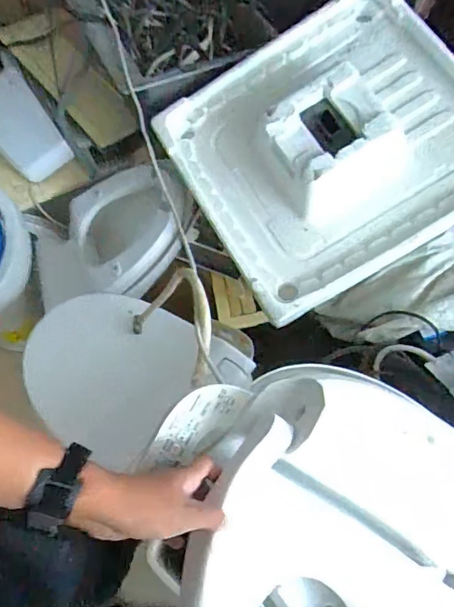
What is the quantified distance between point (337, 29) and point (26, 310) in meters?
1.098

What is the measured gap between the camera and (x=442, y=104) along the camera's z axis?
109.4cm

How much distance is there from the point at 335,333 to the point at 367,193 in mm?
331

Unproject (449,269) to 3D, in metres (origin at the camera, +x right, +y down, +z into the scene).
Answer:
(0.483, -0.070, 1.096)

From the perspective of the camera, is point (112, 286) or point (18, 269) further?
point (18, 269)

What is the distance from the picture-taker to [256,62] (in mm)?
1194

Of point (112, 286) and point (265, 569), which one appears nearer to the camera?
point (265, 569)

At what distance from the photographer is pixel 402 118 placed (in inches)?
43.87

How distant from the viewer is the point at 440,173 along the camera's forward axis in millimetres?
1055

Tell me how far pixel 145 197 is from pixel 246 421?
0.984 meters

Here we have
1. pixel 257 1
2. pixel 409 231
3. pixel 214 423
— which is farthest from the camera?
pixel 257 1

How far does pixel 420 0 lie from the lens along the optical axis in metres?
1.647

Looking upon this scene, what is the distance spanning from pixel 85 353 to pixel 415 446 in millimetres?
718

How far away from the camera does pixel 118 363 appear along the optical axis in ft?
3.511

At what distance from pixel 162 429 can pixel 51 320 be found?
71.8cm

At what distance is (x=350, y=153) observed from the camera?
1.011 metres

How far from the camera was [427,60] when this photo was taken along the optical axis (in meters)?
1.127

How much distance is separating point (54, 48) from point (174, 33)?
1.335ft

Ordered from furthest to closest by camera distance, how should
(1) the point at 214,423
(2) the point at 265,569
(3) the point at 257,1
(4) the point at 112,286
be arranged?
(3) the point at 257,1 > (4) the point at 112,286 > (1) the point at 214,423 > (2) the point at 265,569

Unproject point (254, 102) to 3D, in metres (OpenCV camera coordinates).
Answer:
(0.061, -0.477, 1.197)

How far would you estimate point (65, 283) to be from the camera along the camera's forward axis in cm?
154.7

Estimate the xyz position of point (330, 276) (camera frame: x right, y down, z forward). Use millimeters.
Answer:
(213, -53, 1032)

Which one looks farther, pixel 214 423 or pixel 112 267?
pixel 112 267
